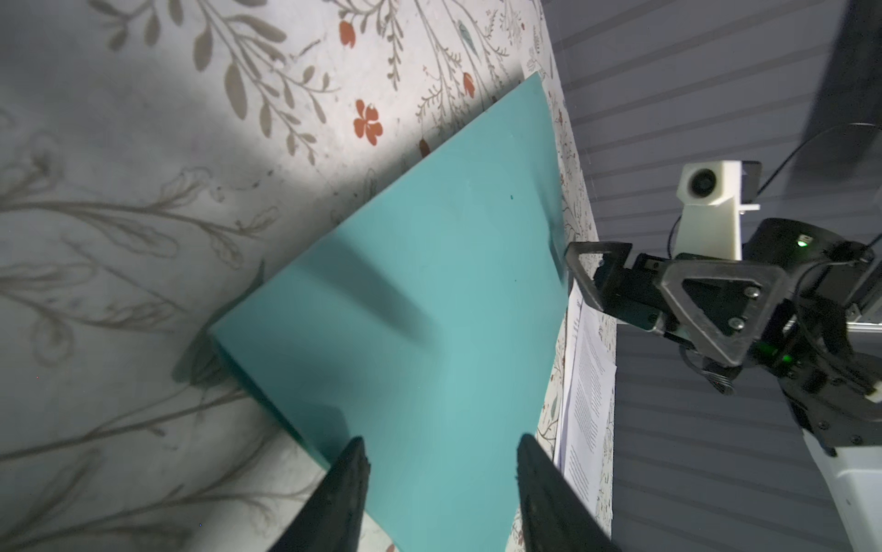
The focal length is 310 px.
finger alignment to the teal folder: 1.8 cm left, 1.2 cm up.
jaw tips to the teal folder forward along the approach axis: 3.7 cm.
